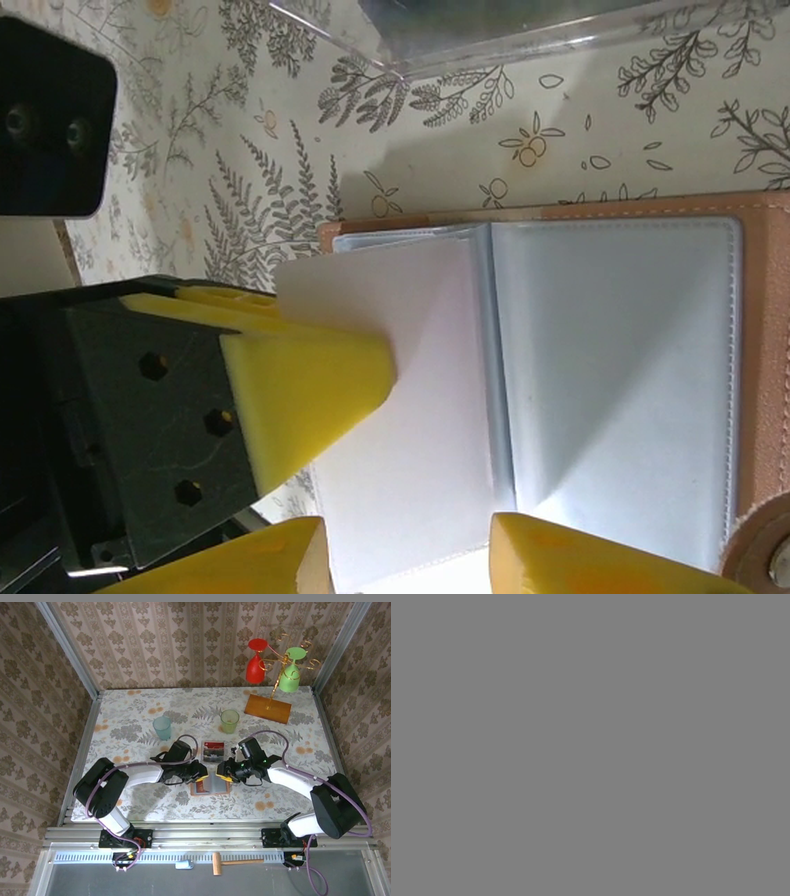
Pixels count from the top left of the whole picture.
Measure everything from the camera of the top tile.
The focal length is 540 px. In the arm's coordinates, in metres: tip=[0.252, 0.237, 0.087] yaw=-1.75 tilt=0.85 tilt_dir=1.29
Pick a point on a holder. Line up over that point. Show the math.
Holder: at (777, 279)
Spot straight below the gripper: (607, 409)
Offset right in the picture ≈ 0.030 m
Offset up in the picture ≈ 0.039 m
Picture right, in the arm's axes = (cos(yaw), sin(yaw)) = (cos(-1.75), sin(-1.75)) = (-0.178, -0.984)
Picture up, in the arm's axes = (-sin(yaw), cos(yaw)) = (0.984, -0.178)
Move = offset right · picture right + offset up · picture up = 0.030 · (-0.178, -0.984) + 0.039 · (0.984, -0.178) = (0.033, -0.036) m
Target = tip + move = (0.252, 0.237) + (0.033, -0.036) = (0.285, 0.201) m
Distance to move = √(0.033² + (-0.036)²) = 0.049 m
Lined up before the move (within 0.02 m)? 0.049 ≥ 0.02, so no
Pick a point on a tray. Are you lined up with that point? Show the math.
Tray: at (509, 34)
Spot straight below the gripper: (607, 409)
Offset right in the picture ≈ -0.039 m
Offset up in the picture ≈ 0.088 m
Picture right, in the arm's axes = (cos(yaw), sin(yaw)) = (cos(-1.75), sin(-1.75)) = (-0.178, -0.984)
Picture up, in the arm's axes = (-sin(yaw), cos(yaw)) = (0.984, -0.178)
Move = offset right · picture right + offset up · picture up = -0.039 · (-0.178, -0.984) + 0.088 · (0.984, -0.178) = (0.094, 0.023) m
Target = tip + move = (0.252, 0.237) + (0.094, 0.023) = (0.346, 0.260) m
Distance to move = √(0.094² + 0.023²) = 0.097 m
Lined up (within 0.02 m)? 0.097 ≥ 0.02, so no
